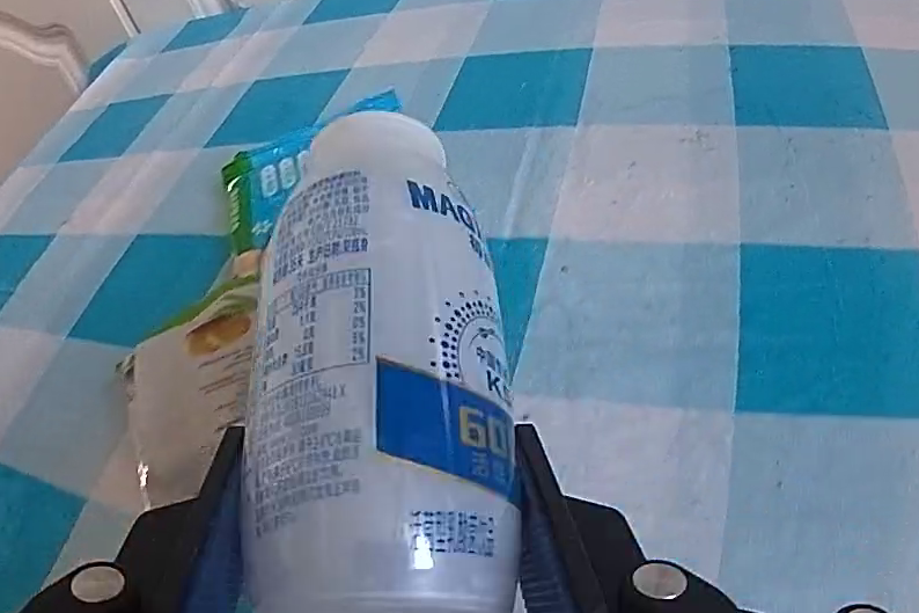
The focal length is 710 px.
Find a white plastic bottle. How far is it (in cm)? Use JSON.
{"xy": [381, 517], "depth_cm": 8.7}
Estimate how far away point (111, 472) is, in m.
0.198
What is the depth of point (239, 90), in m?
0.350
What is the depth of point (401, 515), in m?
0.087
